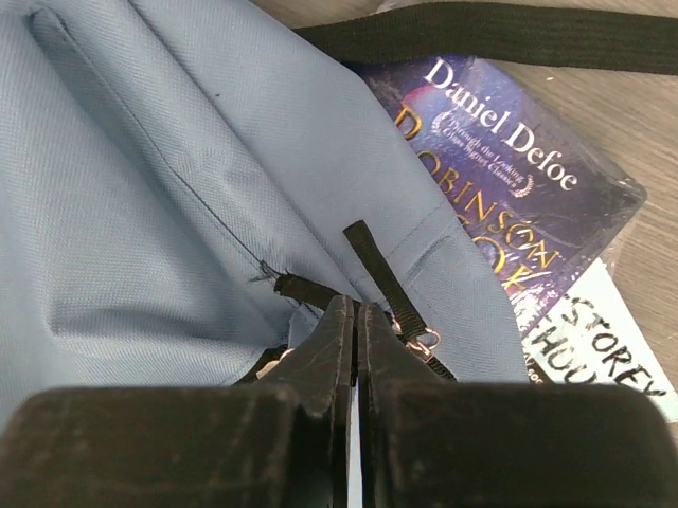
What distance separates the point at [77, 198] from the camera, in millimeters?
182 mm

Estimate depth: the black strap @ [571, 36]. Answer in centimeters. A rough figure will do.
21 cm

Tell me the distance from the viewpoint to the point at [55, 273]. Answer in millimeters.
180 mm

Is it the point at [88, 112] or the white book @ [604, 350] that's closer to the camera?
the point at [88, 112]

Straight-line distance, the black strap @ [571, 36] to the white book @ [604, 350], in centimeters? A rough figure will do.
16 cm

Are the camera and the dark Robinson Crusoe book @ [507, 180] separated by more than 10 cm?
yes

